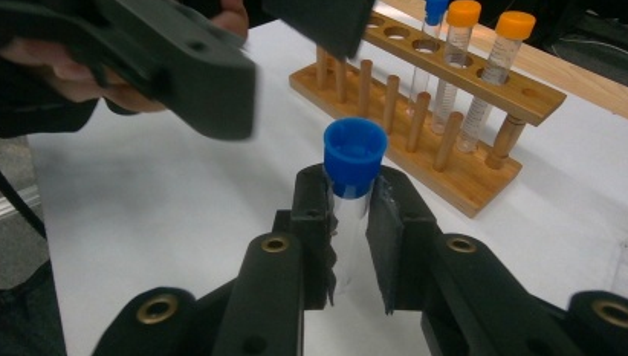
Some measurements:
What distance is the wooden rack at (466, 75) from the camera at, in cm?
24.1

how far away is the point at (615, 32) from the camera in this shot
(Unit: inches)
63.2

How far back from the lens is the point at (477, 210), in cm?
25.3

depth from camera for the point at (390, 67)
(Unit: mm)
401

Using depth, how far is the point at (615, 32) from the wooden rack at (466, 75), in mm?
2029

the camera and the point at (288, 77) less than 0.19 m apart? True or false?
false

